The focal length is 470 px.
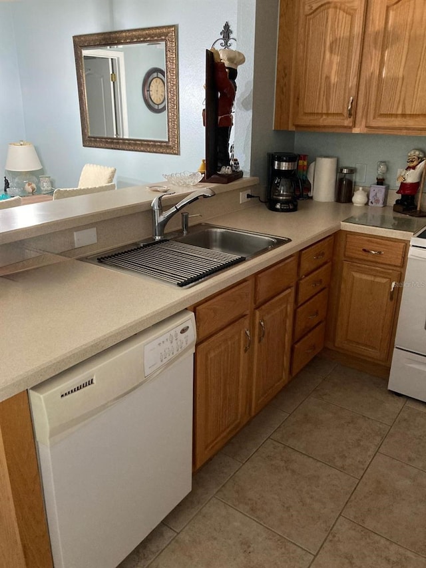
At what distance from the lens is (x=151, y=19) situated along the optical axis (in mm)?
3996

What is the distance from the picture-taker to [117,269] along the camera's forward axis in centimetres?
180

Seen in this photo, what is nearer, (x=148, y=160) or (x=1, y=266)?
(x=1, y=266)

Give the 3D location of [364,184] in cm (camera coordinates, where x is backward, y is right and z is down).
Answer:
(-310, 99, -65)

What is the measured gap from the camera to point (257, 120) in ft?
9.41

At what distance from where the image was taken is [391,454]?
7.10ft

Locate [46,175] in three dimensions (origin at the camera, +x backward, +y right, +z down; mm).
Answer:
(-5289, -1860, -1215)

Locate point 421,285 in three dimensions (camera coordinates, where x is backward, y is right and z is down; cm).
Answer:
(-236, 104, 1)

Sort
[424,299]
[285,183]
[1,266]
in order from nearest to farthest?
[1,266], [424,299], [285,183]

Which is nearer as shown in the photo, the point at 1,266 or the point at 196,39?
the point at 1,266

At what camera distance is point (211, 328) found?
1.77 metres

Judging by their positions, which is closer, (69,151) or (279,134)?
(279,134)

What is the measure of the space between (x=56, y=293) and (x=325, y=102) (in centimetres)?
203

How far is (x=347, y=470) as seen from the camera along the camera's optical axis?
2070 mm

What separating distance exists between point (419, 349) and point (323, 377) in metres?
0.58

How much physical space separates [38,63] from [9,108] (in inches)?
24.6

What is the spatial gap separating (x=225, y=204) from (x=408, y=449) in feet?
5.19

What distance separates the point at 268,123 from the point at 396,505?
2.22m

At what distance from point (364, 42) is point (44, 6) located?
3.61 metres

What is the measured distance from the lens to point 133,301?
58.9 inches

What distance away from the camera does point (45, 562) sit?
130cm

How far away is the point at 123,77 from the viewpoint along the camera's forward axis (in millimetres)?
4297

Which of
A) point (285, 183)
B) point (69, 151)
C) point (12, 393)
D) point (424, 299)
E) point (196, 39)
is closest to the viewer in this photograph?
point (12, 393)
